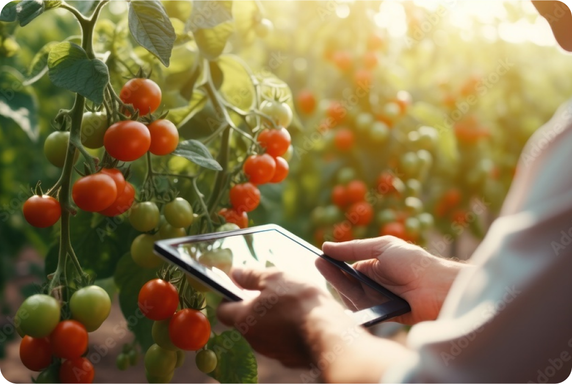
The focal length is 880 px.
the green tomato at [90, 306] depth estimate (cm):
77
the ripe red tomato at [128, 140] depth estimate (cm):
77
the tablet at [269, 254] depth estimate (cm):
92
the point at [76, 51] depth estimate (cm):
79
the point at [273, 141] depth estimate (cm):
92
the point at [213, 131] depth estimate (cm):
100
